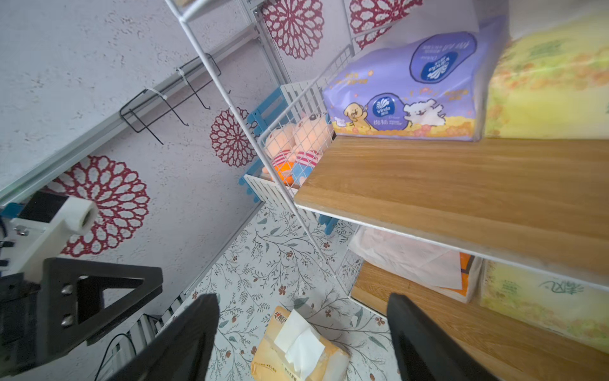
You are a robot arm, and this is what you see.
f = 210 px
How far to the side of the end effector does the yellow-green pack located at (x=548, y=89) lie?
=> Right 15.1 cm.
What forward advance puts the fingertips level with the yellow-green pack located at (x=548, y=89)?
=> 8.1 cm.
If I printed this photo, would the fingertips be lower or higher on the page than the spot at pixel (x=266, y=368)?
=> Higher.
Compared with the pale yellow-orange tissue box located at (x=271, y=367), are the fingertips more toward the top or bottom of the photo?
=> Top.
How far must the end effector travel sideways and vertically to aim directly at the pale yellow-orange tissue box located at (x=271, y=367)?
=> Left 4.5 cm; down 26.8 cm.
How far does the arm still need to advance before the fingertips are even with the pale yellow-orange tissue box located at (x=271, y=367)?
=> 10.5 cm.
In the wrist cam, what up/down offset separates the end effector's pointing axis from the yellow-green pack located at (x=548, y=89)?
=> Up 7.9 cm.
